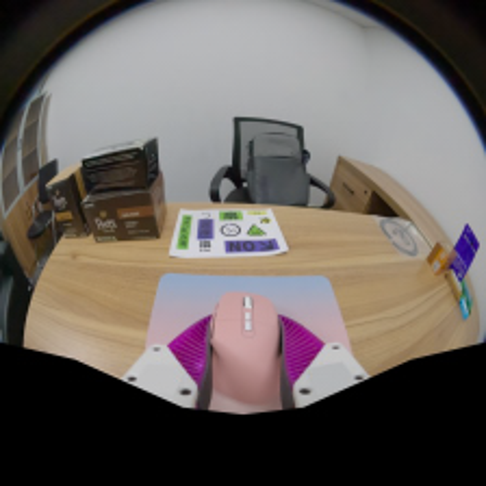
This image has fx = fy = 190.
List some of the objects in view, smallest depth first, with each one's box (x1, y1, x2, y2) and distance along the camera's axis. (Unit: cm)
black box: [82, 139, 158, 193], 23.3 cm
pink and blue mouse pad: [145, 273, 351, 412], 24.6 cm
brown cardboard box: [82, 171, 165, 241], 28.0 cm
white sticker sheet: [169, 208, 289, 258], 36.6 cm
wooden cabinet: [330, 156, 449, 245], 90.5 cm
gray backpack: [245, 132, 310, 206], 92.1 cm
black office chair: [210, 117, 336, 208], 93.5 cm

